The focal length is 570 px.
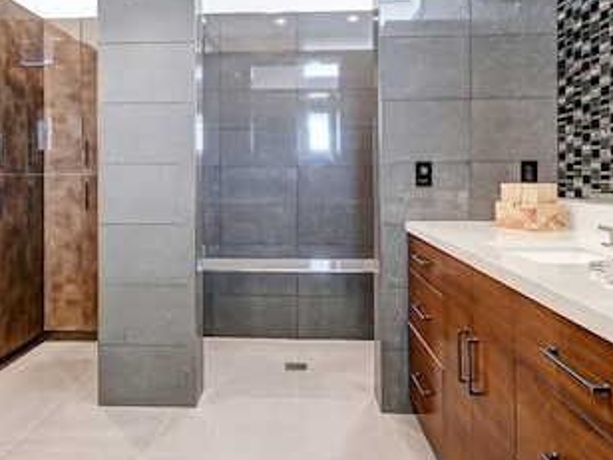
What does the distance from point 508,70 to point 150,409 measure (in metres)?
2.47

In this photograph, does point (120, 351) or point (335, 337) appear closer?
point (120, 351)

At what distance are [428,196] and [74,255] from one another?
251cm

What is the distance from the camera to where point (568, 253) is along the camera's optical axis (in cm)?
202

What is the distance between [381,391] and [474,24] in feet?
6.16

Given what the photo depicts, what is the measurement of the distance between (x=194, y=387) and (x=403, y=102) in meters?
1.80

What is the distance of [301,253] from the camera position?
4.31 meters

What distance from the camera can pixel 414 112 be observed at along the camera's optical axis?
2.87 meters

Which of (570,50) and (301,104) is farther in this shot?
(301,104)

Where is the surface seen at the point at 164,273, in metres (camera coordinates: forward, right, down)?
(2.92, -0.75, 0.22)

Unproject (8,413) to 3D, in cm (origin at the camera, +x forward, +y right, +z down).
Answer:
(284, -151, 92)

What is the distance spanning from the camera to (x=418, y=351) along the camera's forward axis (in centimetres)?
265

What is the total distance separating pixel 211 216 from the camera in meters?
4.28

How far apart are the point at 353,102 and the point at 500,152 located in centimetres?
152

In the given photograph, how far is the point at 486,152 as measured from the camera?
2.89 meters

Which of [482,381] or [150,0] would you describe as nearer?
[482,381]

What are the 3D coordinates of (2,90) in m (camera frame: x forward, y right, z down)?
(3.32, -1.90, -0.87)

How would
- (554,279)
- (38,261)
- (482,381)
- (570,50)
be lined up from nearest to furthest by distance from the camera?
(554,279)
(482,381)
(570,50)
(38,261)

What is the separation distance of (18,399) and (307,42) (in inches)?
117

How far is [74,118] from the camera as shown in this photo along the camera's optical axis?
3799mm

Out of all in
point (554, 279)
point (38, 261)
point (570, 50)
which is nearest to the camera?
point (554, 279)

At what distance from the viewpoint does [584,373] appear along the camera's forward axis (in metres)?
1.13

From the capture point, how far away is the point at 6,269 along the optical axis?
11.4ft
